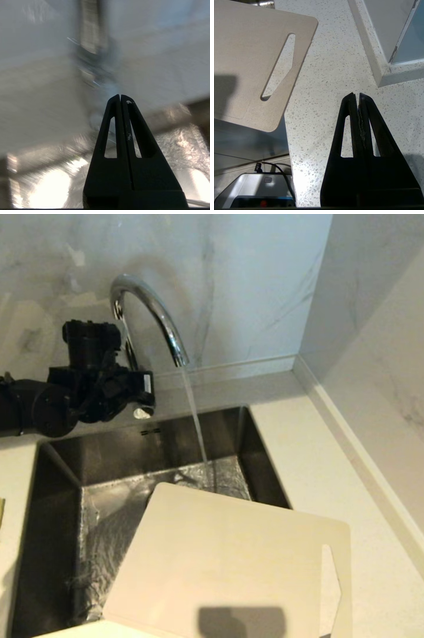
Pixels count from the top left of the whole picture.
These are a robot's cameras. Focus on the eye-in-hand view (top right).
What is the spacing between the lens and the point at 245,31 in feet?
1.255

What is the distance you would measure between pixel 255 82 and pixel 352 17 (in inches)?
8.69

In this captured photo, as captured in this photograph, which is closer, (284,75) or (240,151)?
(284,75)

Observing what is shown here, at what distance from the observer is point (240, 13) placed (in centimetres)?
40.1

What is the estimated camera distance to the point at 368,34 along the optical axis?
28.7 centimetres

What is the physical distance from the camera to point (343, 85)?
1.034 feet

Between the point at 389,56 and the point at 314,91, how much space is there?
131 millimetres

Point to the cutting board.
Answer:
(219,58)

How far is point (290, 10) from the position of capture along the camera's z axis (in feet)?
1.281

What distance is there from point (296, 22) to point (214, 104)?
0.209 meters

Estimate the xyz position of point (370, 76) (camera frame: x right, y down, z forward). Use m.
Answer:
(0.088, -0.048, 0.315)

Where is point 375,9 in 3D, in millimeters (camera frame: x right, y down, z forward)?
(80, -135, 258)

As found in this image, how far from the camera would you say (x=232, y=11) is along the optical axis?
40.5 cm

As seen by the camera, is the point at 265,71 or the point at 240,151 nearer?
the point at 265,71

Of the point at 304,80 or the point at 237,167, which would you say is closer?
the point at 304,80

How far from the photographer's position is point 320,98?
0.312 metres

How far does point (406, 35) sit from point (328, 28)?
0.607 feet

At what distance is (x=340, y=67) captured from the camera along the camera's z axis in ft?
1.079
